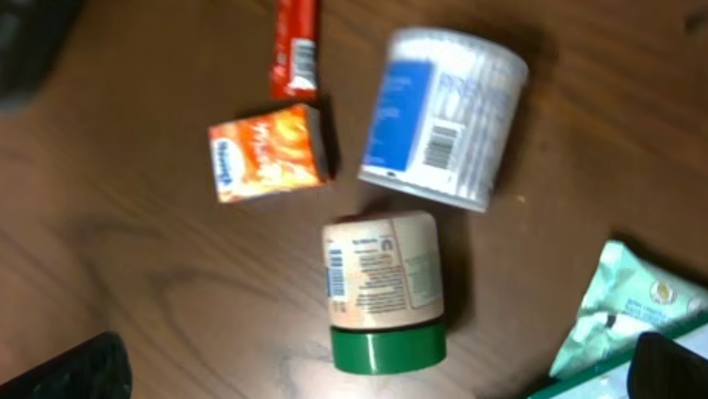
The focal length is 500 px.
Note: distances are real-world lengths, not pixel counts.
range the spot at (624,239) to the spot at (428,30) = 16.6 cm
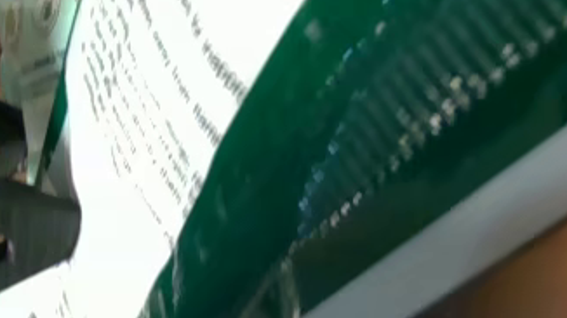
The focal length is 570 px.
range the spot at (180,16) to the spot at (451,304) = 5.0 cm
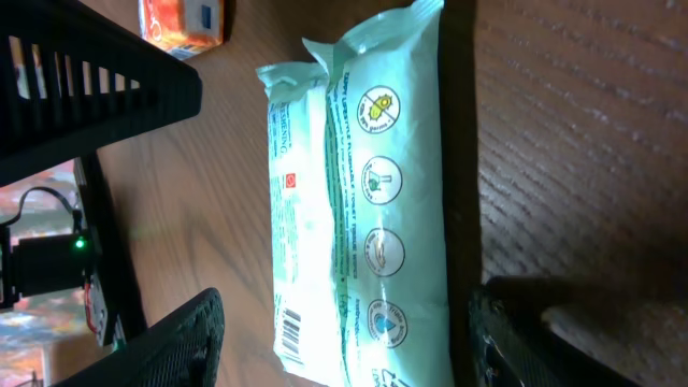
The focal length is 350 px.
range the spot at (249,62) to the spot at (682,246) = 17.8 cm
